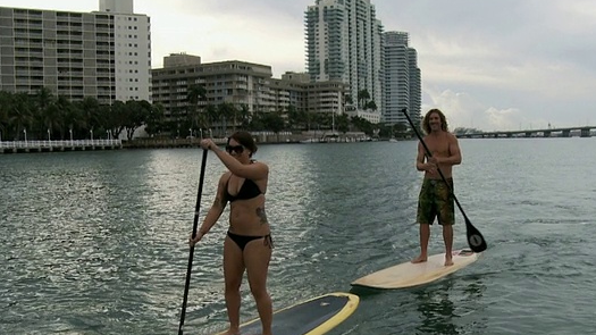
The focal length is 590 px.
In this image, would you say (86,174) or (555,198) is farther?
(86,174)

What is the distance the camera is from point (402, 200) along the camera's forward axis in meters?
29.4

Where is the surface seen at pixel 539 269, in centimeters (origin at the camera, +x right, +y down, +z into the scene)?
(526, 222, 1285)

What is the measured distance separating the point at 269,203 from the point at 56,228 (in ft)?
33.5

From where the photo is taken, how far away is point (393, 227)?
66.0 feet

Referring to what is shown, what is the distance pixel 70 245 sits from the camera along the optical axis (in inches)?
708

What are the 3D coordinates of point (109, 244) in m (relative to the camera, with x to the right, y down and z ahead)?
(-5.72, 2.35, 18.06)

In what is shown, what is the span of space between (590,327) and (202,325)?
20.0ft

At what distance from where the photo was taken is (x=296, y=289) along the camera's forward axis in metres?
11.9

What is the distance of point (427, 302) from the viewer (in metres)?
10.4

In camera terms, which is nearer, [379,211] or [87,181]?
[379,211]

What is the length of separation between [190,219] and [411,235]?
9585 mm

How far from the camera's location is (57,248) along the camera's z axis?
57.7 ft

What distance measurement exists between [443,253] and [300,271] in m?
3.36

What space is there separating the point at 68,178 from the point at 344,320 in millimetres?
46755

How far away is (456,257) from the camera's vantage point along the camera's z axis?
43.1 ft

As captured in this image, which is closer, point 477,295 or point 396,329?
point 396,329

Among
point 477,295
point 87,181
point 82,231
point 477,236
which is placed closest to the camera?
point 477,295

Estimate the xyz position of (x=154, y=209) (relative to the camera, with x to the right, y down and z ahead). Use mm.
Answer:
(-6602, 1942, 27448)

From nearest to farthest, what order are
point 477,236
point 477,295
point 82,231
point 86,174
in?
point 477,295 → point 477,236 → point 82,231 → point 86,174

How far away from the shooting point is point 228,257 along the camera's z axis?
23.8ft

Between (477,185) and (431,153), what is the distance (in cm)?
2843

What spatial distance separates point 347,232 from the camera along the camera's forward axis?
63.5 feet
